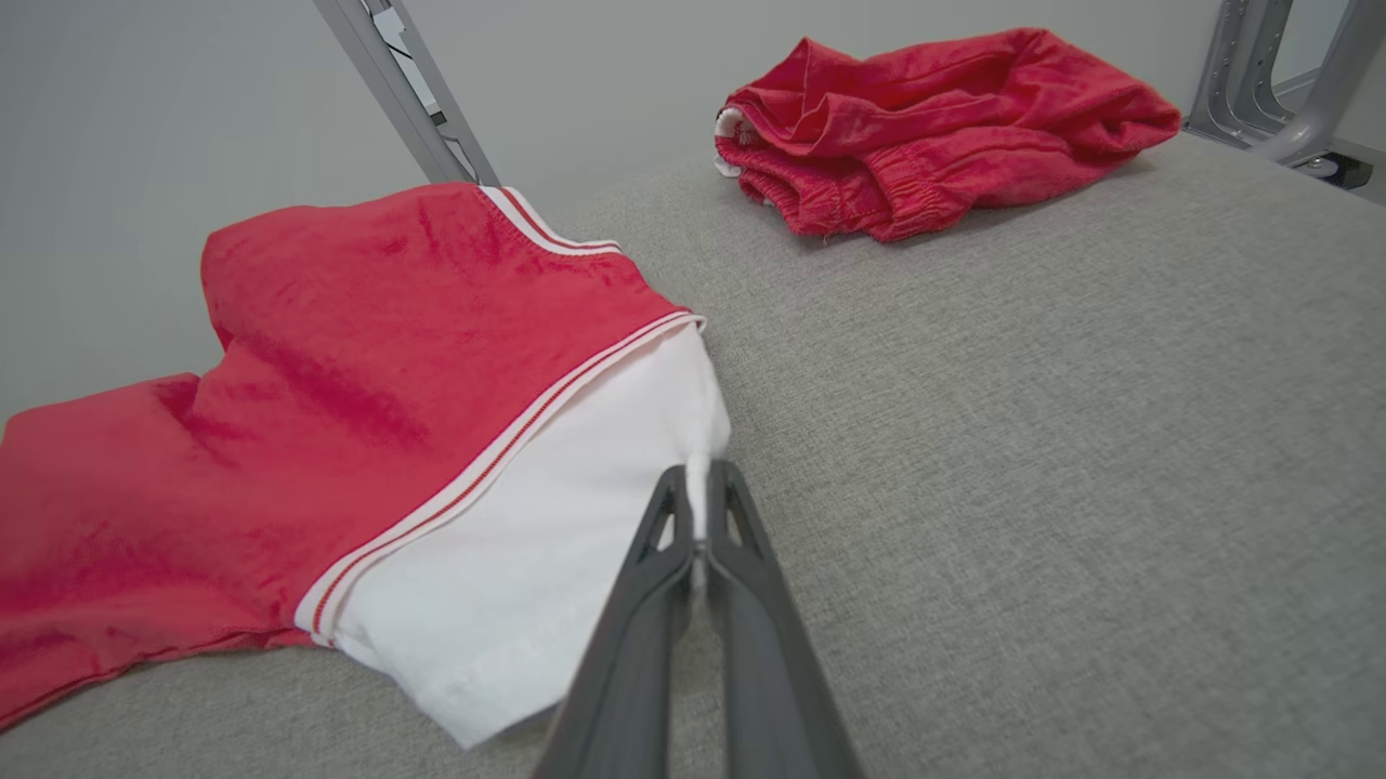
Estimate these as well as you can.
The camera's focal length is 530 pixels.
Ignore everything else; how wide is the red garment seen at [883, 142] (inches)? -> 2.9 in
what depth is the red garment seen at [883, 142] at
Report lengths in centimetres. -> 20.1 cm
